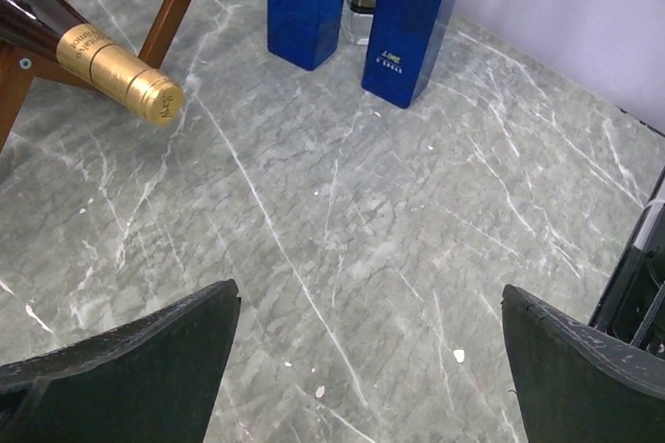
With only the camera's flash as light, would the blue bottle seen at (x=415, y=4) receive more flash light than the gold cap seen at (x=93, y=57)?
no

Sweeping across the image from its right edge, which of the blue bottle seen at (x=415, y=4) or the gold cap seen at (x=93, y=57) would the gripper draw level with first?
the blue bottle

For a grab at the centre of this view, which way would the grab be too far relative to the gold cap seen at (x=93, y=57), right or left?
right

